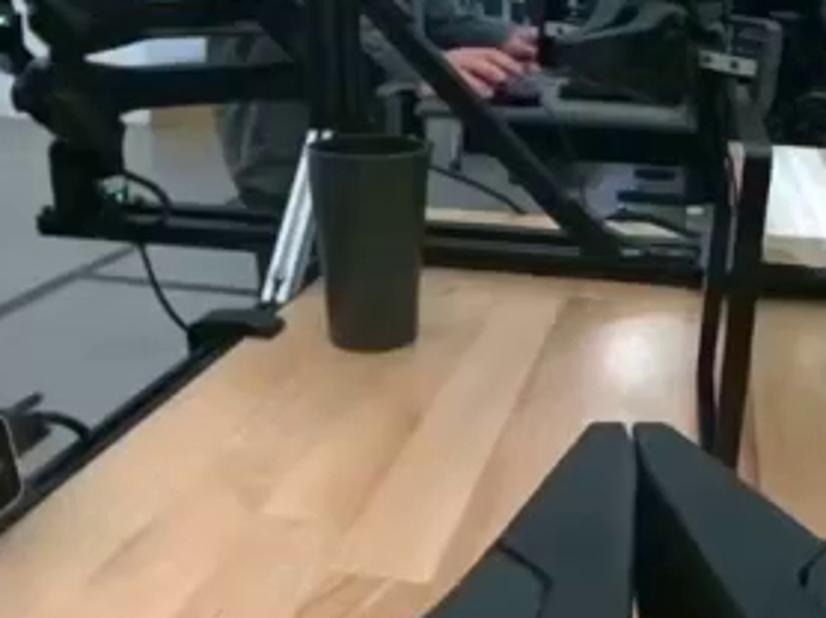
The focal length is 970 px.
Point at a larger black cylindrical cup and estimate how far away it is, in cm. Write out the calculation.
Pixel: (366, 167)
Endpoints: (319, 243), (420, 243)
Apparent size = 420 − 319 = 101 px
True size ≈ 6.3 cm
Distance from the camera = focal length × true size ÷ apparent size = 970 × 6.3 ÷ 101 = 60.5 cm
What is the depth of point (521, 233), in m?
0.835
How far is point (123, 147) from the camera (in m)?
0.856
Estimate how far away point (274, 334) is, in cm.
65.5
